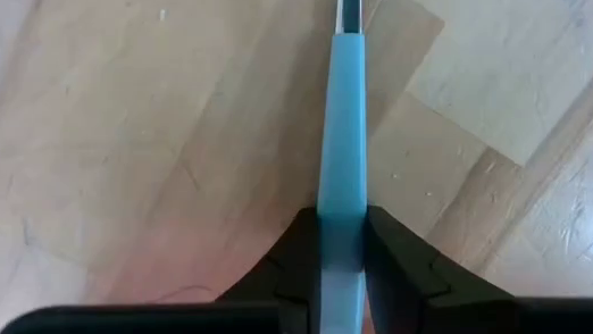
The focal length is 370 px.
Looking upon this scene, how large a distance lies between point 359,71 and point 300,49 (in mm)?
16

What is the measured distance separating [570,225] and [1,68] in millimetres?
162

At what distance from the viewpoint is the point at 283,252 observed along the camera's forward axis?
3.06 inches

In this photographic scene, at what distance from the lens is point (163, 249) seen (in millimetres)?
109

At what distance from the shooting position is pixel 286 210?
0.106 meters

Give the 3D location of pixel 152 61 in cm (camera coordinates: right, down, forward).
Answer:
(-3.5, -2.6, 9.3)

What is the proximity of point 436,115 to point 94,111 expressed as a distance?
0.089 meters

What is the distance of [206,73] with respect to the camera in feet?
0.308

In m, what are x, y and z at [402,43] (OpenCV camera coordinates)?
(0.027, -0.031, 0.091)

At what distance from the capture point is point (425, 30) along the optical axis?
0.090m

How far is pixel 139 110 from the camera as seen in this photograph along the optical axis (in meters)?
0.097

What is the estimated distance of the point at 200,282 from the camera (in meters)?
0.112

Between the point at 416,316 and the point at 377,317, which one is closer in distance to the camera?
the point at 416,316

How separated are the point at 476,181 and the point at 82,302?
12.3cm

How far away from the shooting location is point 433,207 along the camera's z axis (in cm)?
10.6

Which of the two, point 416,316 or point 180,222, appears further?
point 180,222
